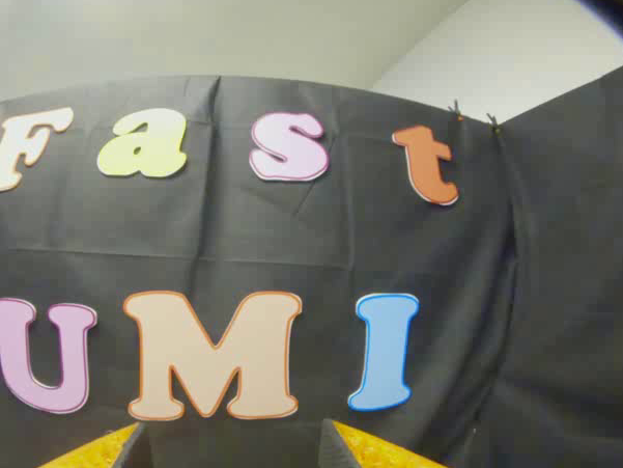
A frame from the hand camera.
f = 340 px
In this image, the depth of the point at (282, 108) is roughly 83cm.
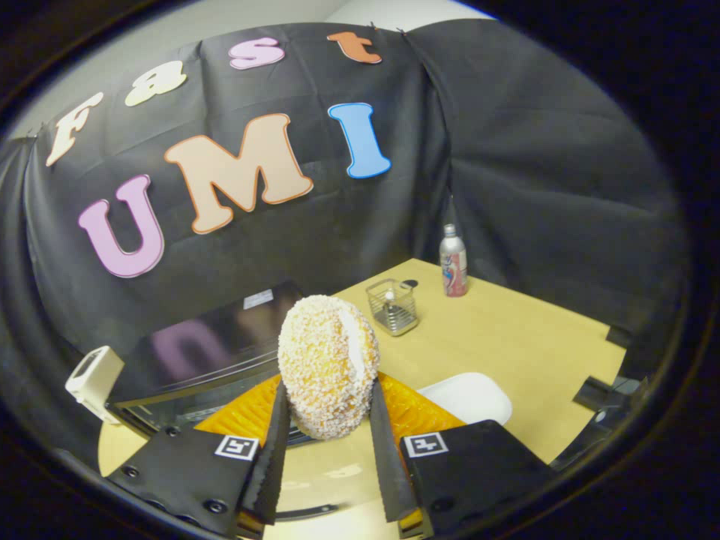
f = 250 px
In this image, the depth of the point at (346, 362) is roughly 11cm.
